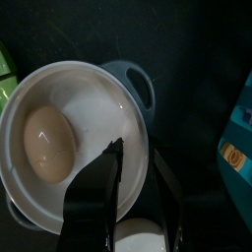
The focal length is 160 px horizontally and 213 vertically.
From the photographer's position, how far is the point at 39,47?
0.483 ft

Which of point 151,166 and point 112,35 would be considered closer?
point 112,35

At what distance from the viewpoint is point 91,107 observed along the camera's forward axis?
0.483 feet

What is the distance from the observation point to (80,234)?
68mm

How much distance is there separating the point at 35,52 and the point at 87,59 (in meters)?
0.050

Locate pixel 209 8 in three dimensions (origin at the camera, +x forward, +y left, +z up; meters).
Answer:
(0.160, -0.086, 0.092)

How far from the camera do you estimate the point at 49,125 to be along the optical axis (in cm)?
12.7

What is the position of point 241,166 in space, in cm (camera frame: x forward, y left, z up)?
(14.7, -11.0, -2.9)

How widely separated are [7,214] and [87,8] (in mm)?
197

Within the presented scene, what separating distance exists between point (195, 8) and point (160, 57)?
0.166ft

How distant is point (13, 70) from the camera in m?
0.131

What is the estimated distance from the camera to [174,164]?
90 millimetres

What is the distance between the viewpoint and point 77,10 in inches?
5.70

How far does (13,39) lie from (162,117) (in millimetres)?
161

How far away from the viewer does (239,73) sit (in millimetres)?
180

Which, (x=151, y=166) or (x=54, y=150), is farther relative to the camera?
(x=151, y=166)

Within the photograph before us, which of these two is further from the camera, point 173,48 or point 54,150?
point 173,48
